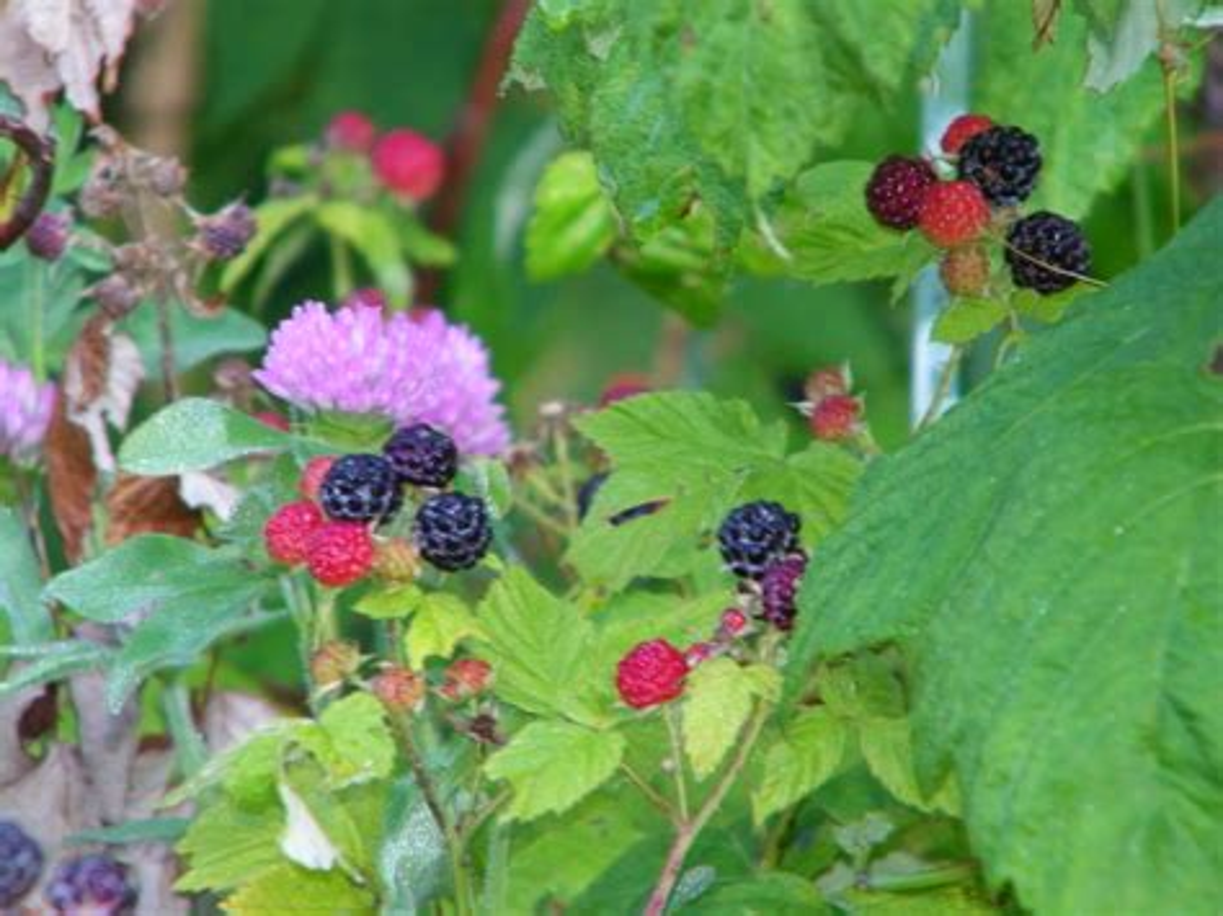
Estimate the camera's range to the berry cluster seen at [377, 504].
Approx. 62.0 centimeters.

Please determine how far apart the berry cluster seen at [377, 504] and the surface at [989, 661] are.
Approx. 10.4 centimeters.

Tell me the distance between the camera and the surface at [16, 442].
Approx. 71.4 centimeters.

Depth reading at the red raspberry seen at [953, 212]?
Approx. 64.6 centimeters.

